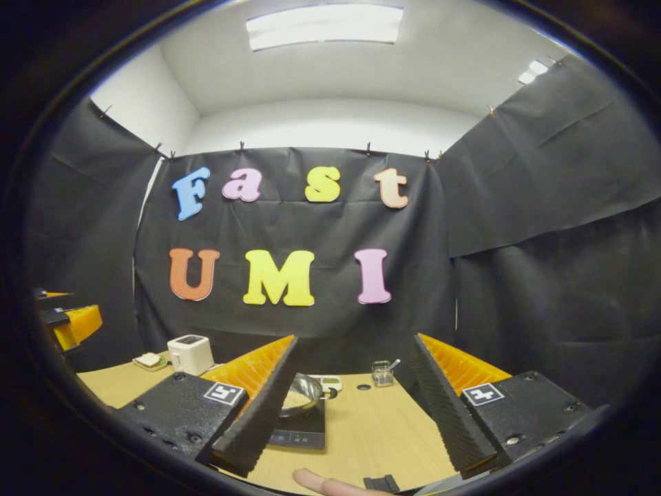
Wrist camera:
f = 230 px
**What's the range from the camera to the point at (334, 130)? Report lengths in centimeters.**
189.5 cm

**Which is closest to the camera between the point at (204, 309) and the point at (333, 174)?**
the point at (204, 309)

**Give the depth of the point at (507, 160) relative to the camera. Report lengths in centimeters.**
65.7 cm

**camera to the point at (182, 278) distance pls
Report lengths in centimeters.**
102.5 cm

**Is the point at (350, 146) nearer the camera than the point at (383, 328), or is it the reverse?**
the point at (383, 328)

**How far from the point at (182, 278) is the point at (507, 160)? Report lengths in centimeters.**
174.2 cm

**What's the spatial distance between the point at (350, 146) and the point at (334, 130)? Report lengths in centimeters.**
72.5 cm

